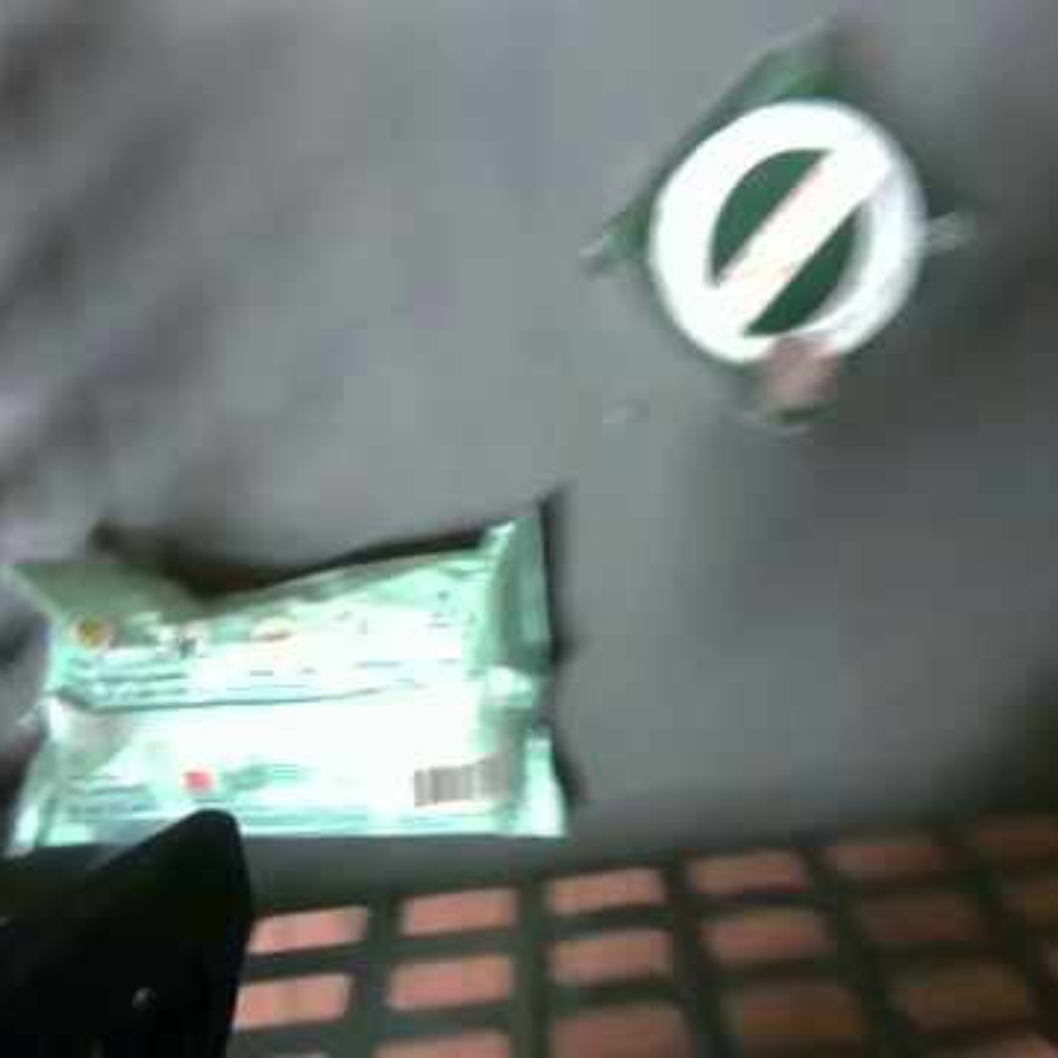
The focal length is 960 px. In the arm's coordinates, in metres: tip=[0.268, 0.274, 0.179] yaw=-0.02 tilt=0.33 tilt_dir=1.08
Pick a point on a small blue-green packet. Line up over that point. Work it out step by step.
Small blue-green packet: pixel (318, 703)
Spot straight below the gripper: (558, 559)
Gap right in the picture ≈ -0.057 m
Gap up in the picture ≈ -0.028 m
Picture right, in the arm's axes = (cos(yaw), sin(yaw)) = (cos(-0.02), sin(-0.02)) = (1.000, -0.020)
Picture up, in the arm's axes = (-sin(yaw), cos(yaw)) = (0.020, 1.000)
Move = gap right * picture right + gap up * picture up = -0.057 * (1.000, -0.020) + (-0.028) * (0.020, 1.000) = (-0.058, -0.027) m
Target = tip + move = (0.268, 0.274) + (-0.058, -0.027) = (0.210, 0.247) m
Length of the move = sqrt((-0.058)^2 + (-0.027)^2) = 0.064 m
Already lined up (within 0.02 m)? 0.064 >= 0.02, so no
